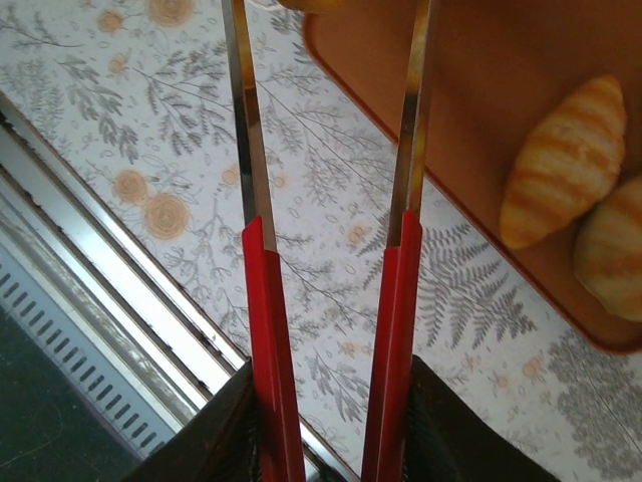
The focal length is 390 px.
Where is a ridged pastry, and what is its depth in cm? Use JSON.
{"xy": [565, 161], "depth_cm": 26.5}
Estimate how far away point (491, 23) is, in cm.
30.8
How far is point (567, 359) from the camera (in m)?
0.317
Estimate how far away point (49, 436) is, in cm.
34.0
